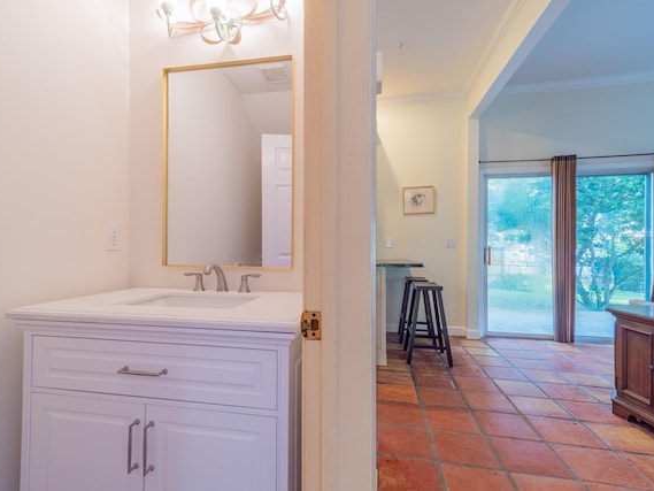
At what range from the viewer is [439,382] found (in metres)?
2.32

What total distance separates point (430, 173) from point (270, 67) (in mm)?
2526

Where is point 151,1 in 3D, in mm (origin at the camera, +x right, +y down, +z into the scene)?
(-908, -1257, 1507)

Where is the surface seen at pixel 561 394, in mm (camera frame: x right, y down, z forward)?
(1656, 1057, 2195)

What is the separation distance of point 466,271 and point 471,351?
85 cm

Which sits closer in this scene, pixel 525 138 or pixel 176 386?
pixel 176 386

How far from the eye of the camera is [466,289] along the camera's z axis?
3.43 meters

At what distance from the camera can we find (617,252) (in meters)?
3.45

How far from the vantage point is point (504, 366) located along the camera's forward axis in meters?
2.68

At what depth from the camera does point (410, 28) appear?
239 cm

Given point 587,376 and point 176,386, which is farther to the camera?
point 587,376

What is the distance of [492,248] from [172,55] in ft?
11.7

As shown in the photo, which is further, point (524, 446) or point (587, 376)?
point (587, 376)

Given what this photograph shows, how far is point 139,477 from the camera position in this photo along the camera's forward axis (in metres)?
0.89

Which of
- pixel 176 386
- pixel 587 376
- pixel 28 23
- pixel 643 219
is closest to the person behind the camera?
pixel 176 386

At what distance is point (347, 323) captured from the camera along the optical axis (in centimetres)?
61

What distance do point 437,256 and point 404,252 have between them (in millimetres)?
374

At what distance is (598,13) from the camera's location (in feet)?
7.59

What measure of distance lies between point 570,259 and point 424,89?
2423 millimetres

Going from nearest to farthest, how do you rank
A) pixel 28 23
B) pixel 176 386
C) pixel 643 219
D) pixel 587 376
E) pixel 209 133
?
pixel 176 386 < pixel 28 23 < pixel 209 133 < pixel 587 376 < pixel 643 219

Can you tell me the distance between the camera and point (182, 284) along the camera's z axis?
1525 mm

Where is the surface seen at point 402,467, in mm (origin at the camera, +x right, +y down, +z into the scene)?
(355, 1046, 1431)

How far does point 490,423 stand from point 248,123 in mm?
2173
